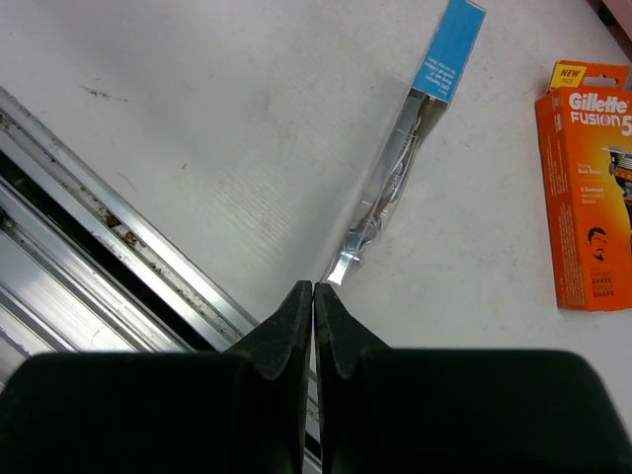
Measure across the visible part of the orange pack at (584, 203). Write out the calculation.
Real span ~ 19.5 cm
Endpoints: (584, 63), (584, 308)
Span in the image = 308 - 63 = 245 px
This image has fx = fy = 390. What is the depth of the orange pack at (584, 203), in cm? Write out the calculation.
Depth = focal length * real span / span in the image = 390 * 19.5 / 245 = 31.0 cm
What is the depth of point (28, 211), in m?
0.23
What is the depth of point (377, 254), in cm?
27.8
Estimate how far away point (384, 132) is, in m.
0.29
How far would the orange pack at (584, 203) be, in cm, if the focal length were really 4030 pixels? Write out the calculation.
Depth = focal length * real span / span in the image = 4030 * 19.5 / 245 = 320.8 cm
